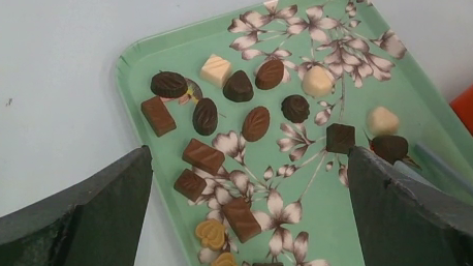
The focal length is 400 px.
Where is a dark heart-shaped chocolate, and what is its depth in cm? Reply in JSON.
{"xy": [237, 89], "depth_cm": 40.0}
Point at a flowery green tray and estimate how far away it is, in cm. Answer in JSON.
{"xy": [328, 27], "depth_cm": 47.3}
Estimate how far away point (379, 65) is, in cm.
45.6
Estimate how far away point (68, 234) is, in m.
0.084
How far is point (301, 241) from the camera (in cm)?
35.2
